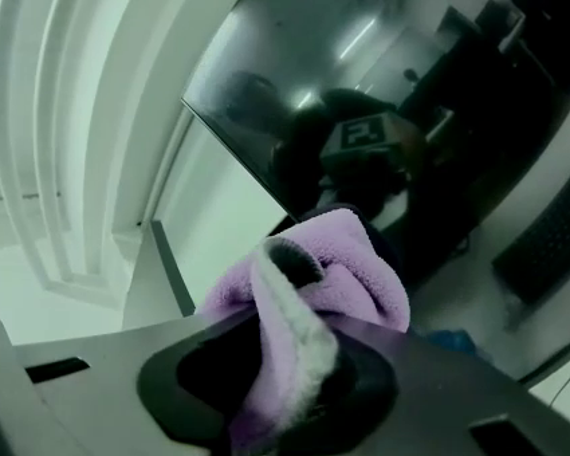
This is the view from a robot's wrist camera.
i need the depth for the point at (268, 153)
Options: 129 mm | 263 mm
129 mm
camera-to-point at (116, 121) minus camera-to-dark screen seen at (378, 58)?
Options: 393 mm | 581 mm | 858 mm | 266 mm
581 mm
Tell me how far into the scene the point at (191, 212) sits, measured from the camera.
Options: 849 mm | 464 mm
849 mm
